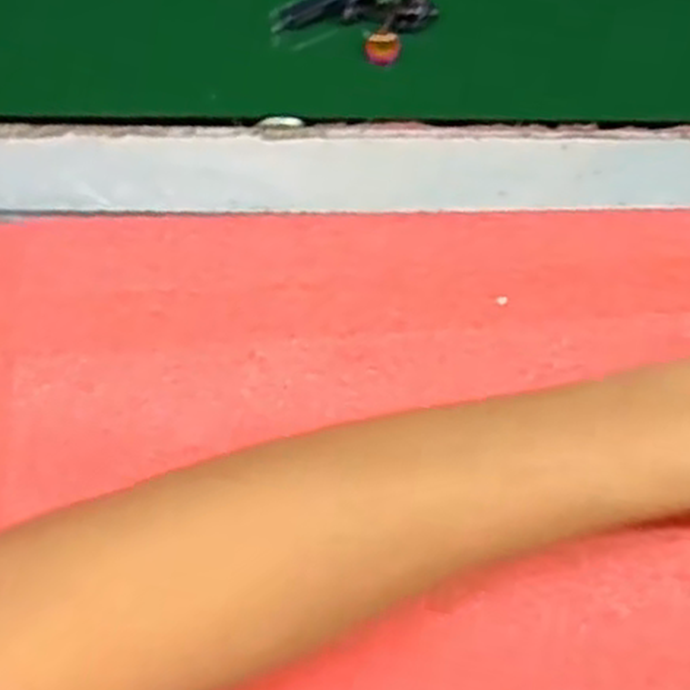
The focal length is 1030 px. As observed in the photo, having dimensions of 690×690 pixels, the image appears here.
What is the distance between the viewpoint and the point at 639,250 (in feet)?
1.147

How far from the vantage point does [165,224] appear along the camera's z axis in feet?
1.156

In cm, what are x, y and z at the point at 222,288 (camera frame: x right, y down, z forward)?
(-4.1, -1.9, 34.1)

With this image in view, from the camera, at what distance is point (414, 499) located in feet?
0.837

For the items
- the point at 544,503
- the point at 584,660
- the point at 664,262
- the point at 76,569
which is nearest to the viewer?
the point at 76,569

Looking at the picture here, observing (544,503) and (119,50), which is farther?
(119,50)

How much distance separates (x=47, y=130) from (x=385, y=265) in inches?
5.26

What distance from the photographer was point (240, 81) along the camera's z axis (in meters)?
0.526

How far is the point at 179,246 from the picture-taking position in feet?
1.139

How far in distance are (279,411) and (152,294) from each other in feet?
0.191

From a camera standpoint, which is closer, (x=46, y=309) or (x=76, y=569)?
(x=76, y=569)

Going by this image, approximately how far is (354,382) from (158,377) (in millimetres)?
63

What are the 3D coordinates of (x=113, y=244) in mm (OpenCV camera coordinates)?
(-79, -35, 348)

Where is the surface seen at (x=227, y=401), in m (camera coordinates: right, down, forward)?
(-0.038, 0.017, 0.329)

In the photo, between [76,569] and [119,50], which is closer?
[76,569]

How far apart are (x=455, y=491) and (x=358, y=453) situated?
0.085 ft

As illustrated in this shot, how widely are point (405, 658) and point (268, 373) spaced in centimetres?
9.5

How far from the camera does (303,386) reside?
0.331 meters

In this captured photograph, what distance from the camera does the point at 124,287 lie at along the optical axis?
0.340 meters

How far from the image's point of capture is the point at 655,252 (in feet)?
1.150

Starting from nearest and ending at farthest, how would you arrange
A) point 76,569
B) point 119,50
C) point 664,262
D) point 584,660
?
point 76,569 → point 584,660 → point 664,262 → point 119,50

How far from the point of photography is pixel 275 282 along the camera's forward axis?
341mm

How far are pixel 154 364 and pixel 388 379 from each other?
0.247 ft
